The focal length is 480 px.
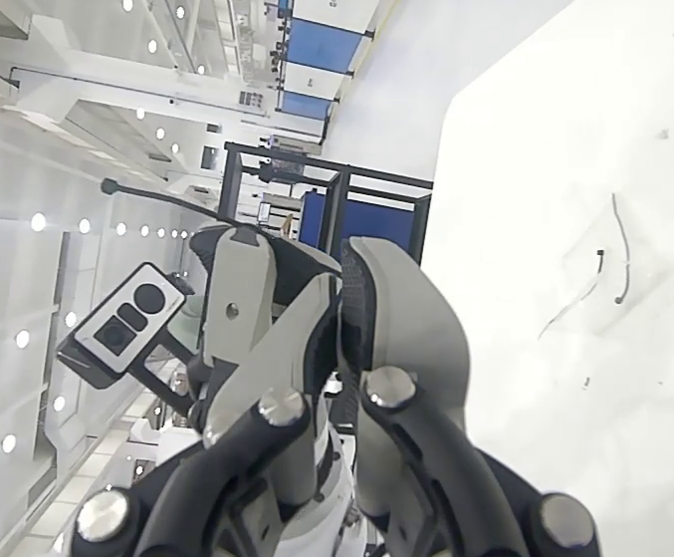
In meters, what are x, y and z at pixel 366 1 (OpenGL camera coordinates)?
(0.341, 2.778, -4.718)

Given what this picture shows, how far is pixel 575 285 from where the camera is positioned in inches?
17.24

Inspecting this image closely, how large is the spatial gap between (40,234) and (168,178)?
1818mm

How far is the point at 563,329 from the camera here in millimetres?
446

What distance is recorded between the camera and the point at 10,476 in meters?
4.985

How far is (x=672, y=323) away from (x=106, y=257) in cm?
668.5

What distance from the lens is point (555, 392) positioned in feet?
1.455

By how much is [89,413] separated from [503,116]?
6.596 m

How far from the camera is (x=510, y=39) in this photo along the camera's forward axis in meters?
2.220

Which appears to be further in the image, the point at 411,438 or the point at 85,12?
the point at 85,12

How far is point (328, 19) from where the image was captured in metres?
5.024

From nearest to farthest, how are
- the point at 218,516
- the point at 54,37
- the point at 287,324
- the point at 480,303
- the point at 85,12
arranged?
the point at 218,516, the point at 287,324, the point at 480,303, the point at 54,37, the point at 85,12

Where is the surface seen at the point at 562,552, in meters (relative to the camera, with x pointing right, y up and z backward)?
(0.033, -0.039, -0.068)

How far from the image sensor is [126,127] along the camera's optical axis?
233.91 inches

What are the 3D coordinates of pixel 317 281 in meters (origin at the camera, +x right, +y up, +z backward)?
(-0.004, -0.001, -0.124)

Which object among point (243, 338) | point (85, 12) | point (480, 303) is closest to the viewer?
point (243, 338)

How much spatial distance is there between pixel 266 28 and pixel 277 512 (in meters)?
6.556

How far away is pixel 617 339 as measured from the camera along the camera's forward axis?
1.243 ft

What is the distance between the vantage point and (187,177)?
20.112 feet

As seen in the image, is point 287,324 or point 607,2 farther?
point 607,2

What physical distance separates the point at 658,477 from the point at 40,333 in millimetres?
6064

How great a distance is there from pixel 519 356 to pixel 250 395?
1.544 ft

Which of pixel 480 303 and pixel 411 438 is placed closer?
pixel 411 438
